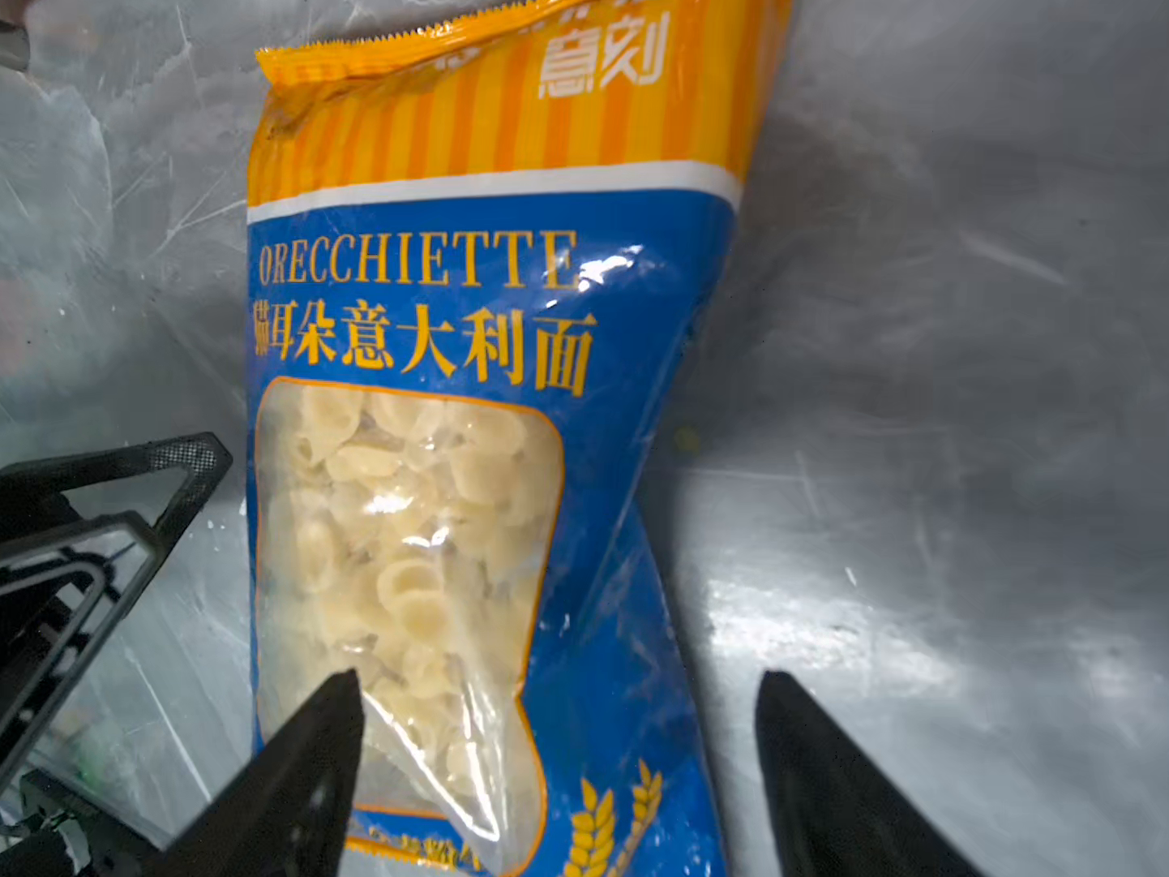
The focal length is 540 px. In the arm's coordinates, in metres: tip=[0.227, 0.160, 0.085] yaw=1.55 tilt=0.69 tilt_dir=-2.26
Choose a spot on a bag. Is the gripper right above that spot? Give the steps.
Bag: at (498, 166)
Spot straight below the gripper: (681, 564)
Offset right in the image ≈ -0.025 m
Offset up in the image ≈ 0.095 m
Image right, in the arm's axes = (cos(yaw), sin(yaw)) = (cos(1.55), sin(1.55)) = (0.021, 1.000)
Image up, in the arm's axes = (-sin(yaw), cos(yaw)) = (-1.000, 0.021)
Move = offset right × image right + offset up × image up = -0.025 × (0.021, 1.000) + 0.095 × (-1.000, 0.021) = (-0.096, -0.023) m
New position = tip + move = (0.227, 0.160) + (-0.096, -0.023) = (0.131, 0.137) m
Length of the move = √((-0.096)² + (-0.023)²) = 0.099 m
Lined up (within 0.02 m)? 0.099 ≥ 0.02, so no
